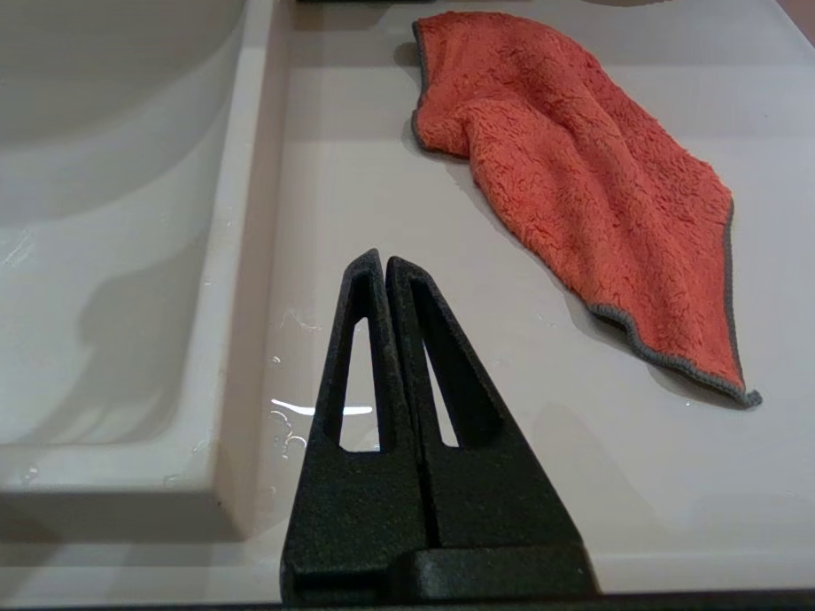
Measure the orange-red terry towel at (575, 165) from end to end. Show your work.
True size ≈ 24.5 cm
Edge pixels: (425, 19), (732, 318)
Apparent size = √((732 - 425)² + (318 - 19)²) = 429 px
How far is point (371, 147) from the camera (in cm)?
33.9
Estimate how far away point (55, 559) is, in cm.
22.3
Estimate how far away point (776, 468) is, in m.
0.226
